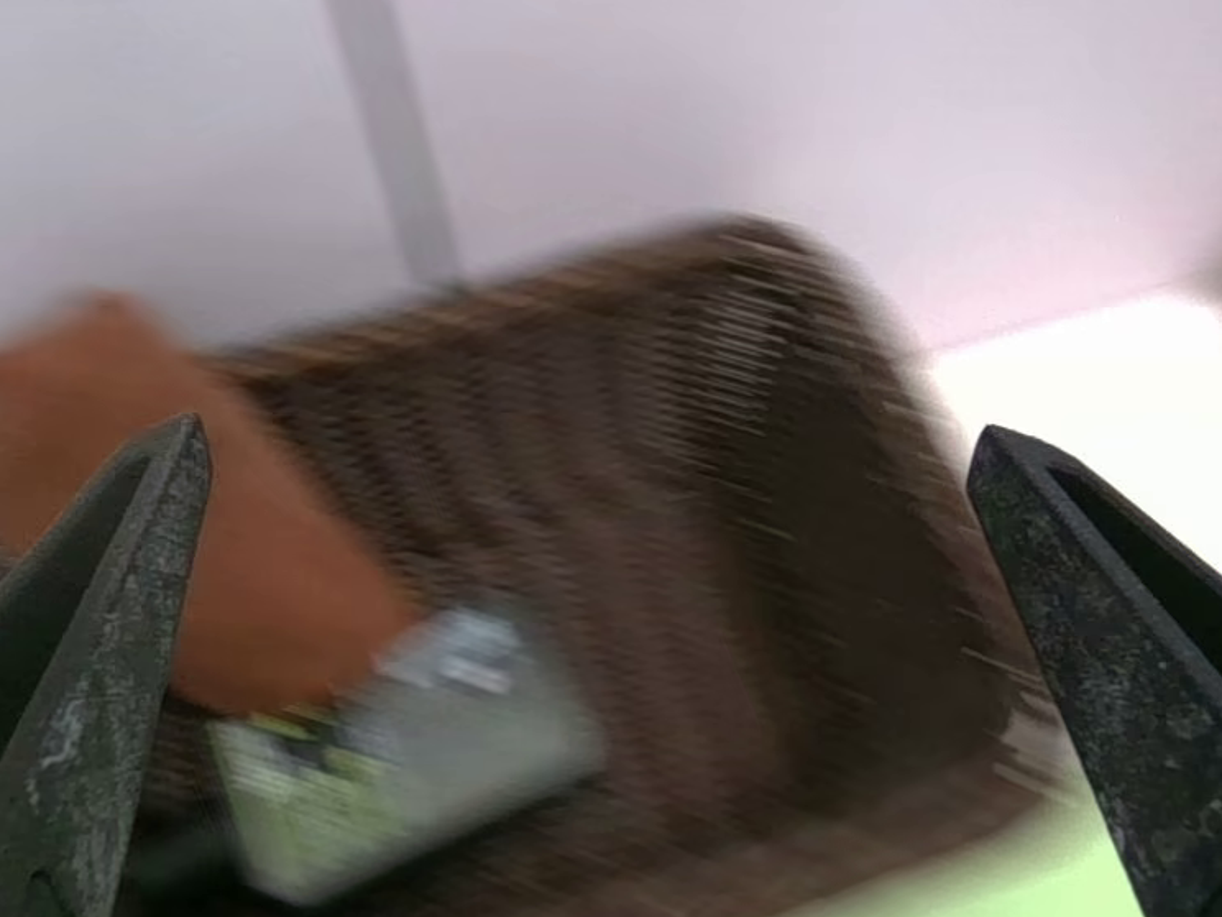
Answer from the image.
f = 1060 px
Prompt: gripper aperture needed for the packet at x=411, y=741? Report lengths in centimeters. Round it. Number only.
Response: 5

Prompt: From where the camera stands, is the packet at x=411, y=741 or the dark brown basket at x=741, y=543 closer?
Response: packet

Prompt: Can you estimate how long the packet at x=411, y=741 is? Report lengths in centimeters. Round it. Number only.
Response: 11

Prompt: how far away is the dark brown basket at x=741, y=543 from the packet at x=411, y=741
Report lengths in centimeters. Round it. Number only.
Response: 13

